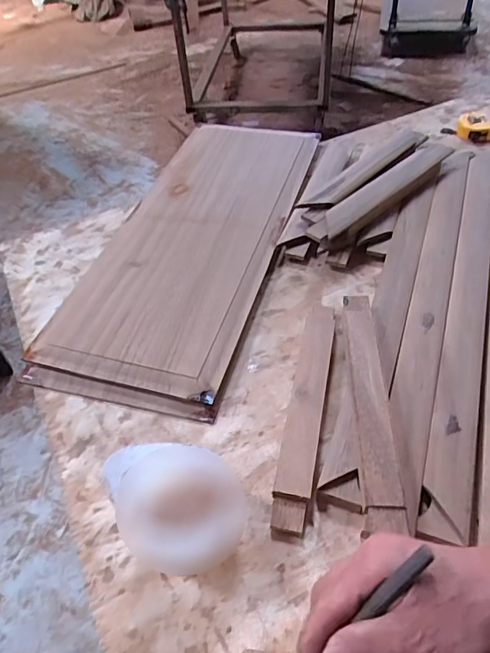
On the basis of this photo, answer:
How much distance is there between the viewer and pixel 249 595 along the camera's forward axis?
1.459 feet

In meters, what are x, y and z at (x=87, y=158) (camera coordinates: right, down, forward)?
(-0.753, -0.805, 2.305)

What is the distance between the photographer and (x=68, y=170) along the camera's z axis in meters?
2.25

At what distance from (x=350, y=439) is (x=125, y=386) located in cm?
27.7

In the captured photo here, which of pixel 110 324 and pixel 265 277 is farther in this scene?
pixel 265 277

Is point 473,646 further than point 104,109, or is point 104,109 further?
point 104,109

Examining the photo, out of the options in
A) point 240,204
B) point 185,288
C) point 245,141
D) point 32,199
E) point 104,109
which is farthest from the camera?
point 104,109

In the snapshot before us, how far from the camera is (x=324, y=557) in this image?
46.2 cm

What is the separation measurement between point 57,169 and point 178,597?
221.0 centimetres

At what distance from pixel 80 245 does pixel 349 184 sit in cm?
45.0

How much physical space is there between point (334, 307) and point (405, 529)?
324 mm

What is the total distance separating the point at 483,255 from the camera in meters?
0.71

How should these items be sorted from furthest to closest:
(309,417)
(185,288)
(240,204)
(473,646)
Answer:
(240,204) → (185,288) → (309,417) → (473,646)

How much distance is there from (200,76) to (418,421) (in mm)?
2624

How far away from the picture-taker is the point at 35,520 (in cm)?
124.0

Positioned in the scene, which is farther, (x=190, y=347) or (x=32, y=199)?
(x=32, y=199)

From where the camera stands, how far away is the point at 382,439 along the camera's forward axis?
1.596 ft

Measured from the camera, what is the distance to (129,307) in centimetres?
66.6

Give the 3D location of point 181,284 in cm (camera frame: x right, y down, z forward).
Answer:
(-9.1, -6.1, 69.3)

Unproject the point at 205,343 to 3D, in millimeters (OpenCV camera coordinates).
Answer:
(-52, 22, 625)

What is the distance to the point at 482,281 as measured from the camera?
2.198 ft

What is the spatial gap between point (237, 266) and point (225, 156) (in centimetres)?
32.1

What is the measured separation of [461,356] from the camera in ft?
1.91
